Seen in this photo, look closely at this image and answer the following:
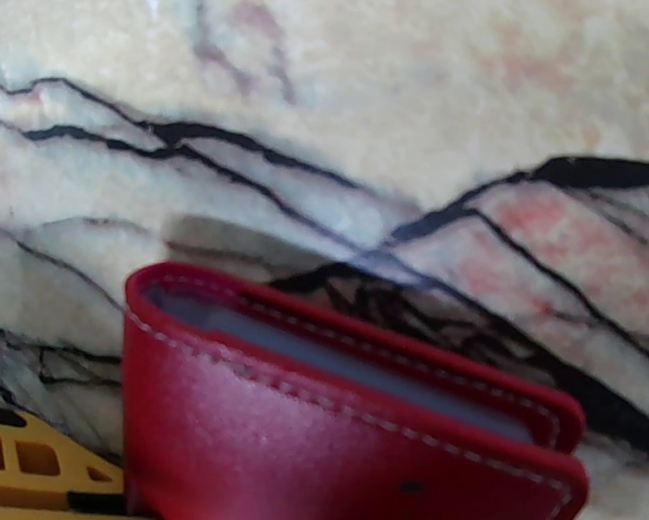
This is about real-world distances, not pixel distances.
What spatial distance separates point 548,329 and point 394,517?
0.121 ft

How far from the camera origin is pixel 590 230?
0.069 meters

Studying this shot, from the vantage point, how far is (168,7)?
0.080 meters

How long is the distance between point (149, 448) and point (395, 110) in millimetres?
72

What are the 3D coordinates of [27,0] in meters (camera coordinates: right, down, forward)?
(-0.057, -0.053, 0.089)

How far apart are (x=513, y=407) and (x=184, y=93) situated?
0.069 m

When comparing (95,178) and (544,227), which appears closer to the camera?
(544,227)

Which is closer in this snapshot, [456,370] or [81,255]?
[456,370]

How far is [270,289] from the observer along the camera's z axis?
0.086 meters

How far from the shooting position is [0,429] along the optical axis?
0.341 ft

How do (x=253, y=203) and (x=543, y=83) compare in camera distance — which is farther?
(x=253, y=203)

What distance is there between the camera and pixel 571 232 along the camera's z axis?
7.0cm

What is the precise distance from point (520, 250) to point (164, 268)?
0.179 ft

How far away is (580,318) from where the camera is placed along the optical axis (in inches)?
2.87

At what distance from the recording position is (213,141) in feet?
0.278

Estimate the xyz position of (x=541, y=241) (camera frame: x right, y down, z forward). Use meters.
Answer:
(0.030, -0.003, 0.072)

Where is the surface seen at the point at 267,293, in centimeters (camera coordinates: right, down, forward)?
(-0.9, 0.5, 8.5)

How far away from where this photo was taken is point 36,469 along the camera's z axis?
10.8 cm

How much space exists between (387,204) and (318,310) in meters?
0.019

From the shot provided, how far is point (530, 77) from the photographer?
0.066 metres
